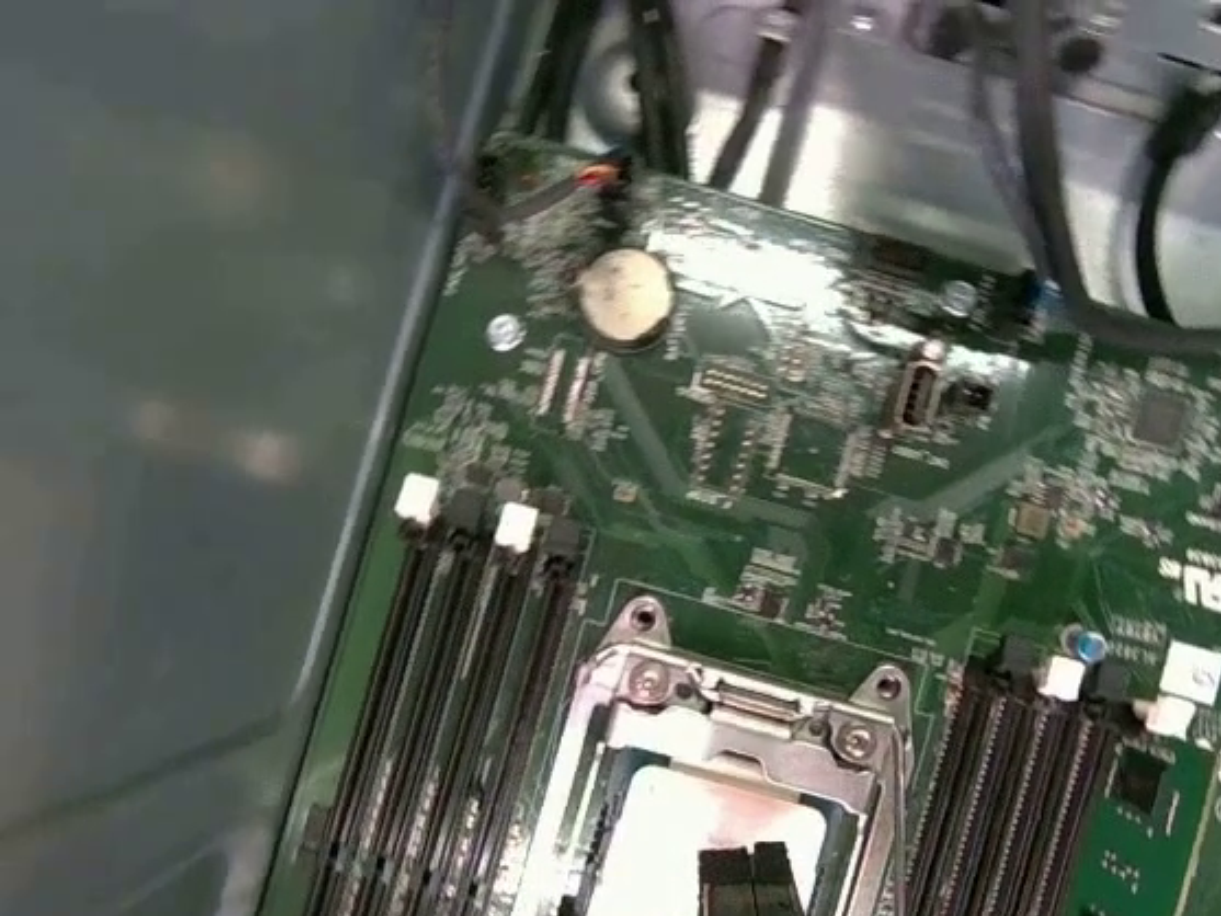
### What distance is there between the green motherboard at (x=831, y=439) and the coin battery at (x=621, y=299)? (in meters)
0.055 m

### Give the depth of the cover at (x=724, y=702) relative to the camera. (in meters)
0.185 m

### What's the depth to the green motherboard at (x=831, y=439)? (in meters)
0.193 m

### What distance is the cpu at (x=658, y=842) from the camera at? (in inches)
7.1 in

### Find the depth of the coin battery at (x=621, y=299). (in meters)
0.186 m

